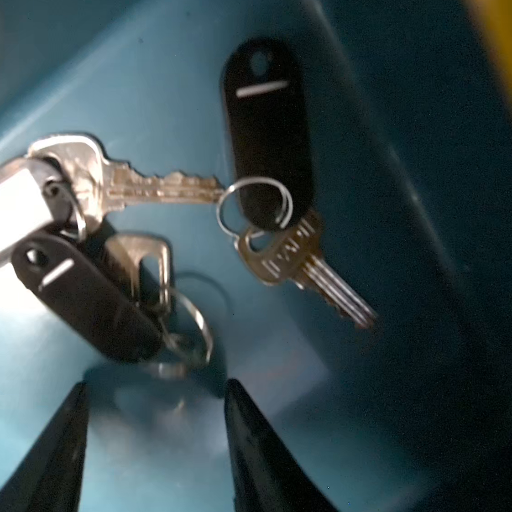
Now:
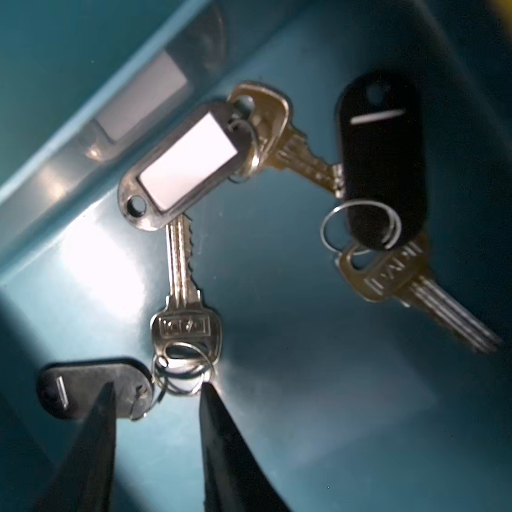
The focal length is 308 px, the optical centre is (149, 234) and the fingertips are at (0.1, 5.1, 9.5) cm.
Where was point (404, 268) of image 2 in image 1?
[298, 248]
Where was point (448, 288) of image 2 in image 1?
[335, 266]
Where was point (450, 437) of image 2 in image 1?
[337, 408]
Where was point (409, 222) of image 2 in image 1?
[299, 199]
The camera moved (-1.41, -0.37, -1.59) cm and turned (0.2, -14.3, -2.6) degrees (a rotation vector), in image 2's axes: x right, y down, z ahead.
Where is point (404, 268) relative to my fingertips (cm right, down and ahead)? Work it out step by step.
Match in image 1: (298, 248)
Lens distortion: small
With the camera's turn undone = (298, 248) rotated by (-0.2, 14.3, 2.6) degrees = (407, 262)
Shift in y = 262 − 268 = -6 px, too small to triangulate
Depth ≈ 9.4 cm
Right of the camera = (x − centre x) × depth / focal length = (404 − 149) × 9.4 / 308 = 7.8 cm
Down from the camera = (y − centre y) × depth / focal length = (268 − 234) × 9.4 / 308 = 1.0 cm
From the fingertips = (right, down, depth) − fingertips = (7.8, 1.0, 9.4) − (0.1, 5.1, 9.5) = (7.7, -4.1, -0.1) cm
Between the fingers? no
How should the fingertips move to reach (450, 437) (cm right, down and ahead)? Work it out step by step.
Match in image 1: (337, 408)
Lens distortion: small
With the camera's turn undone = (337, 408) rotated by (-0.2, 14.3, 2.6) degrees = (454, 460)
Shift in y = 460 − 437 = 23 px
Pixels from centre = 460 − 234 = 226 px
Depth = (focal length × move down − pixels from centre × move ahead) / shift = (308 × (-0.37) − 226 × (-1.59)) / 23 = (-113.96 − (-359.34)) / 23 = 245.38 / 23 = 10.7 cm
Right of the camera ≈ 10.5 cm
Down from the camera ≈ 6.6 cm
From the fingertips = (right, down, depth) − fingertips = (10.5, 6.6, 10.7) − (0.1, 5.1, 9.5) = (10.4, 1.5, 1.2) cm
Between the fingers? no
